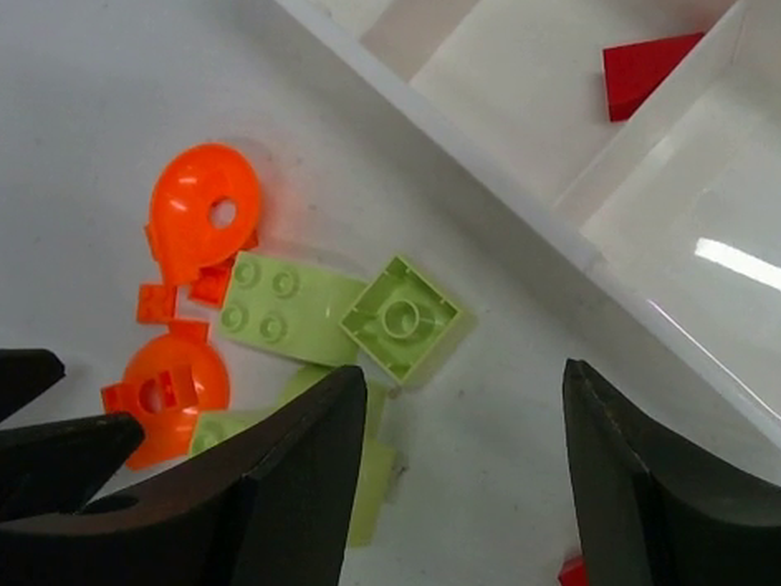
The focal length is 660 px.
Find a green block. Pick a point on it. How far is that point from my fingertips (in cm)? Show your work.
Where the fingertips would meet: pixel (463, 377), depth ≈ 14.9 cm
Green block: pixel (282, 308), depth ≈ 22.7 cm
Ahead = object depth - fingertip depth = 22.7 - 14.9 = 7.8 cm
Right of the fingertips ≈ -6.6 cm
Down from the fingertips ≈ -1.4 cm
Straight-line distance = √(ahead² + right² + down²) = √(7.8² + (-6.6)² + (-1.4)²) = 10.3 cm
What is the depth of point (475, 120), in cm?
23.6
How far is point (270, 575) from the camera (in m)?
0.085
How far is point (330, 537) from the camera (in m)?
0.115
